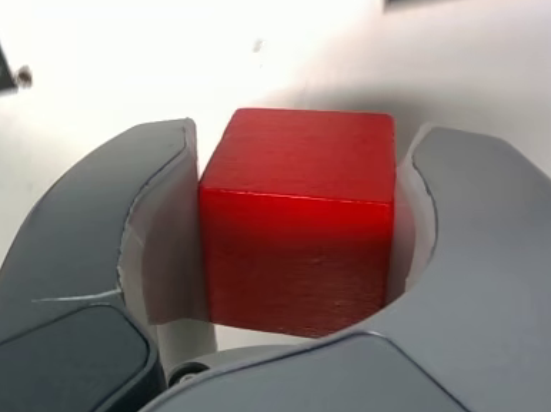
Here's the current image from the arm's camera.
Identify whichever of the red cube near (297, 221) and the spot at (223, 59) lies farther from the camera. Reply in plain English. Comparing the red cube near (297, 221) with the spot at (223, 59), the object at greater depth is the spot at (223, 59).
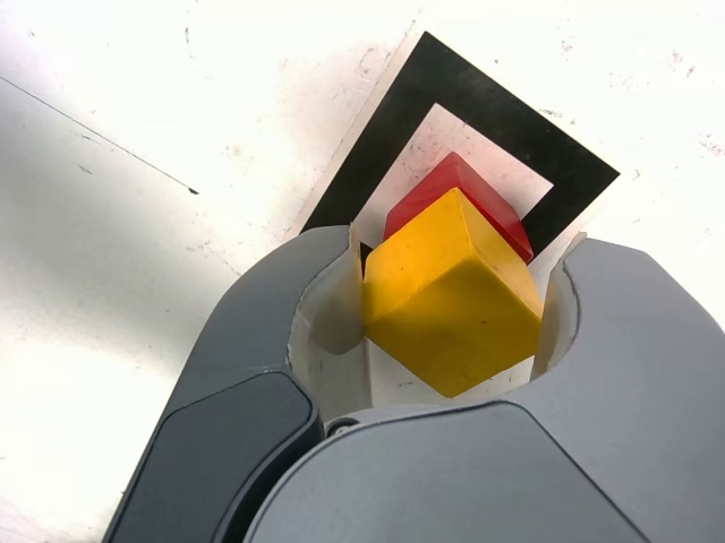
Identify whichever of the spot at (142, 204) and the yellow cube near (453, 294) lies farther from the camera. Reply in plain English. Comparing the spot at (142, 204) with the yellow cube near (453, 294), the object at greater depth is the spot at (142, 204).
